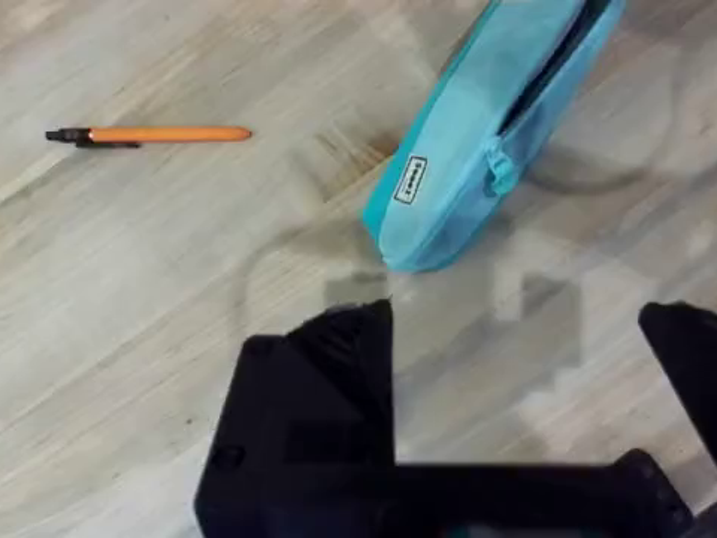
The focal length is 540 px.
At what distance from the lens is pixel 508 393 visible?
0.404m

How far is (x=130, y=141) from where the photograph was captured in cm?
40.9

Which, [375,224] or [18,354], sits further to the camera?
[18,354]

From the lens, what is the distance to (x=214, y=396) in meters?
0.412

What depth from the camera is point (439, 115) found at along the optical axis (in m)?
0.341

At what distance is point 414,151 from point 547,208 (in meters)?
0.118

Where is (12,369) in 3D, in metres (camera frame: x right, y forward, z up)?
(-0.254, 0.419, -0.075)

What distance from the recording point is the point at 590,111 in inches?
15.80

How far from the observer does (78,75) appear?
0.416 meters

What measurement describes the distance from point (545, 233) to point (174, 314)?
28.5 cm

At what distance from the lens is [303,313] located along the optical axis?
16.15 inches

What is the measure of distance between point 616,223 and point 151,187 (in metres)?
0.349

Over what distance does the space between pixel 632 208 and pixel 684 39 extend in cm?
13.4

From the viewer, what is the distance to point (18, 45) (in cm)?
41.8

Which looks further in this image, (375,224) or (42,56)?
(42,56)

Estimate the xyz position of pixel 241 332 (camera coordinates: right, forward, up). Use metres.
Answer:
(-0.087, 0.412, -0.047)

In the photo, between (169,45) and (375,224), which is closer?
(375,224)

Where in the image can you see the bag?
[489,136]
